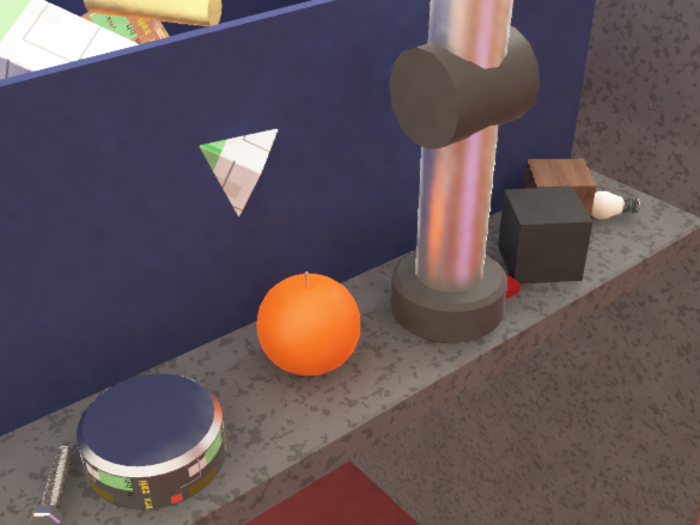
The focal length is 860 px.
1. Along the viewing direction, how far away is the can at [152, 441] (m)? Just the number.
0.480
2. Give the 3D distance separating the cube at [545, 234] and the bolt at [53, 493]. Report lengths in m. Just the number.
0.385
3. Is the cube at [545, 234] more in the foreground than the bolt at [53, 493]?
No.
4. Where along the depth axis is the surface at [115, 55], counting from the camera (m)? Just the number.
0.470
